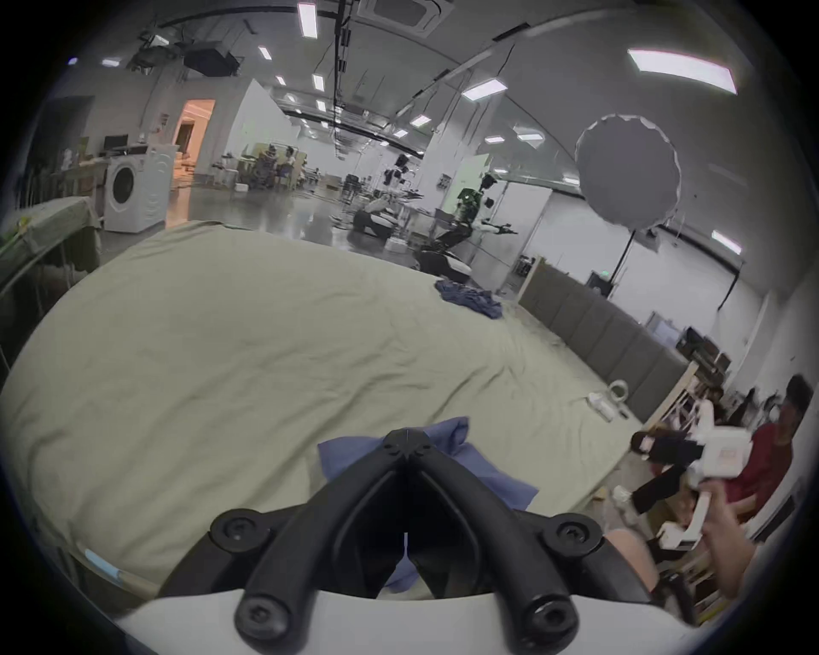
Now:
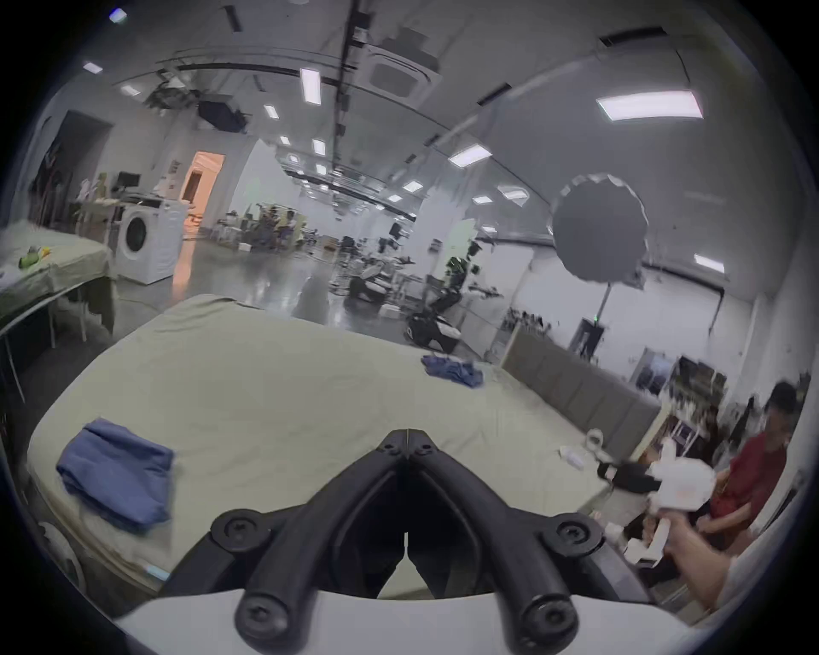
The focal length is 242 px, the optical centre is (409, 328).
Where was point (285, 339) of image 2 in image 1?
[276, 259]
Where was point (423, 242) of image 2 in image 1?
[432, 178]
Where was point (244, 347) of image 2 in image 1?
[225, 269]
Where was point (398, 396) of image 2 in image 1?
[411, 321]
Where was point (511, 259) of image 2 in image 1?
[525, 201]
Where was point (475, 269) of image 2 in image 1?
[489, 202]
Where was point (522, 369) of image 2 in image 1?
[541, 307]
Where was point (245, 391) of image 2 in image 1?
[218, 315]
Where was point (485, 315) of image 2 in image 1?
[497, 254]
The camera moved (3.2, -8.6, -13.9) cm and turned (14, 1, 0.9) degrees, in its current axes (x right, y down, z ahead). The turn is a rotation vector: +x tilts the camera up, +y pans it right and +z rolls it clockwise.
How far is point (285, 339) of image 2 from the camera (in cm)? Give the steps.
Same point in image 1: (276, 259)
Lens distortion: too large to triangulate
Depth ≈ 85.8 cm
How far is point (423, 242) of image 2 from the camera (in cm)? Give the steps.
Same point in image 1: (432, 178)
Lens distortion: too large to triangulate
Depth ≈ 652.3 cm
